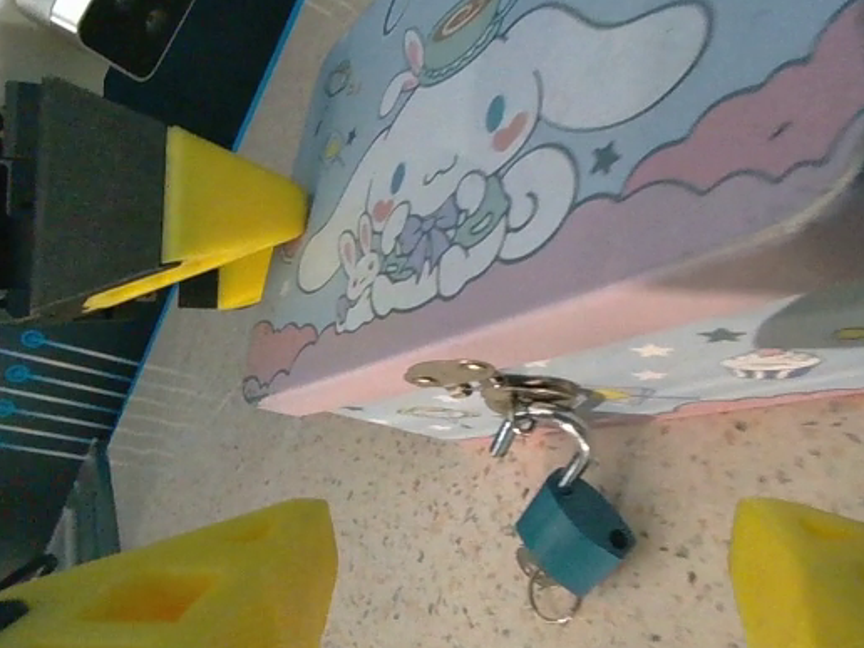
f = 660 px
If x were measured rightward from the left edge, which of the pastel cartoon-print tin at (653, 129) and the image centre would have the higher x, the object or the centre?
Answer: The object
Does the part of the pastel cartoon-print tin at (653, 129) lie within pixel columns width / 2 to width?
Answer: Yes
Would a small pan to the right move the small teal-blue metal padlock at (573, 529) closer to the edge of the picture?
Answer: No
